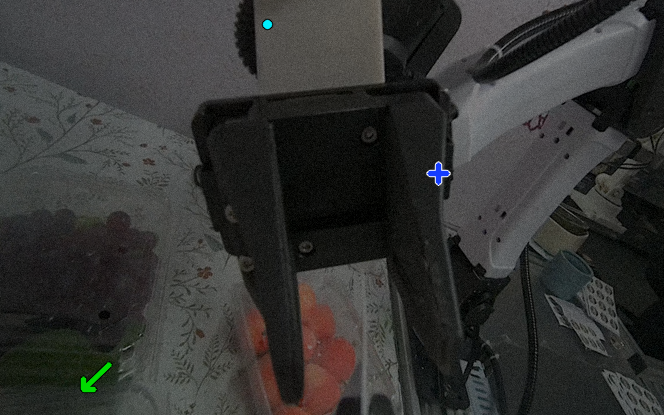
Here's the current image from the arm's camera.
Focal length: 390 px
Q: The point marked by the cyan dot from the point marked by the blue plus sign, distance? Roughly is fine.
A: 8 cm
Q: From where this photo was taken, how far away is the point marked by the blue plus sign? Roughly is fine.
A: 13 cm
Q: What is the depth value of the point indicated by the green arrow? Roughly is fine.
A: 29 cm
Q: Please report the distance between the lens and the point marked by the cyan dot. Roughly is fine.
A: 14 cm
